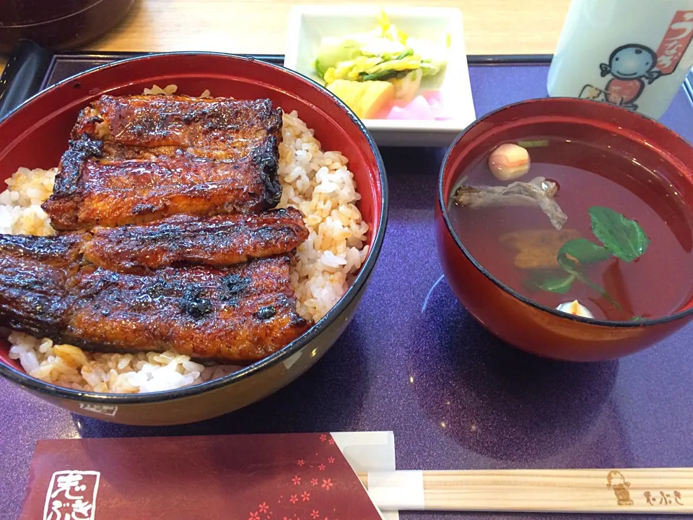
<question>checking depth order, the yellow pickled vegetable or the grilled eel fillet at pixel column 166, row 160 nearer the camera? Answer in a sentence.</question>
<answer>Of the yellow pickled vegetable and the grilled eel fillet at pixel column 166, row 160, the camera is closer to the grilled eel fillet.</answer>
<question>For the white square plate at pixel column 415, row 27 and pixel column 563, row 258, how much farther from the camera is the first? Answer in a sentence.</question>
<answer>Behind pixel column 563, row 258, at a greater camera distance, sits the white square plate at pixel column 415, row 27, by 11.2 centimeters.</answer>
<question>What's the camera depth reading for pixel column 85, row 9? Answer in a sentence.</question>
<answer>The estimated depth of pixel column 85, row 9 from the camera is 40.6 centimeters.</answer>
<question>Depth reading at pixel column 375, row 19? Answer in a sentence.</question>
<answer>Measured from the camera, pixel column 375, row 19 is 40.9 centimeters away.</answer>
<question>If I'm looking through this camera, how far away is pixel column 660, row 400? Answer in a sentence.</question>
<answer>Pixel column 660, row 400 is at a depth of 30.4 centimeters.</answer>
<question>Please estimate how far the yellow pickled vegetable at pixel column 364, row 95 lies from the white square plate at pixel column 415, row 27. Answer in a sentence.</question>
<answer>The straight-line distance between the yellow pickled vegetable at pixel column 364, row 95 and the white square plate at pixel column 415, row 27 is 6.9 centimeters.</answer>
